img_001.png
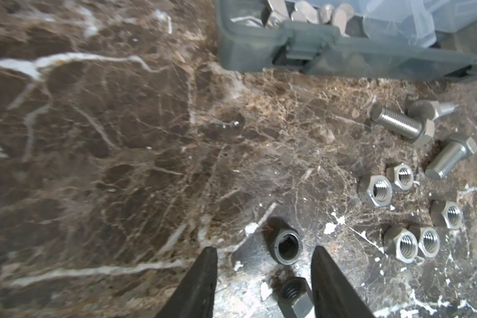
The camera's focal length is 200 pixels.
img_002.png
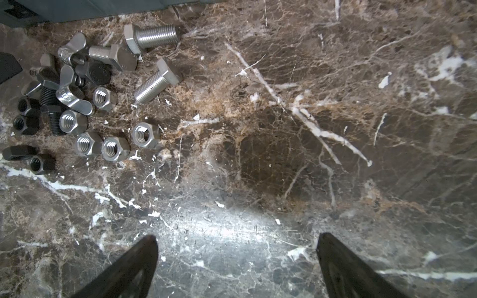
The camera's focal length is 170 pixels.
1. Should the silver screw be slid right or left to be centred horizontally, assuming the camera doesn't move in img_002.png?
right
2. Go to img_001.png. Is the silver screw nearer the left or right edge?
right
